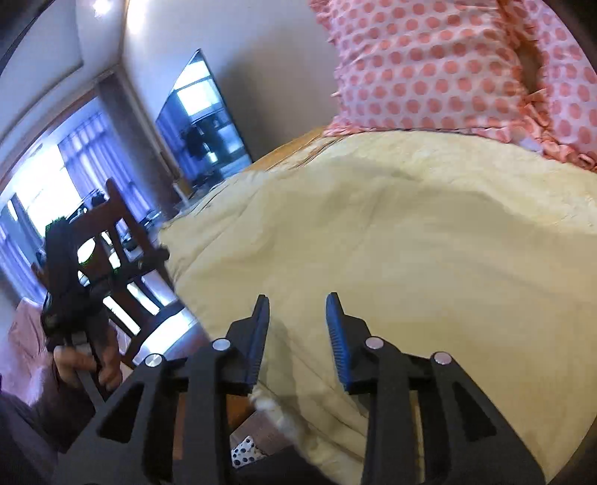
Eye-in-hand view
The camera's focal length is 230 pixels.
Operator: How far does the spot at pixel (x=372, y=59) sit from the pale yellow bedspread at (x=428, y=243)?
Robot: 43.0 centimeters
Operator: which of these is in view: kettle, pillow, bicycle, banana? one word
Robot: Pillow
Operator: How far does the dark wooden chair at (x=135, y=232) lie from the point of view of this shot?
Robot: 54.4 centimeters
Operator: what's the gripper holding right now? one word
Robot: Nothing
Operator: How far off is the pale yellow bedspread at (x=428, y=243) from whoever took this picture?
Robot: 15.8 centimeters
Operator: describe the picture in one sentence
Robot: A tilted view of a room shows black gripper jaws in front of a pale yellow bedspread with pink polka-dot pillows, with a wooden chair, a hand holding a black device, and curtained windows on the left.
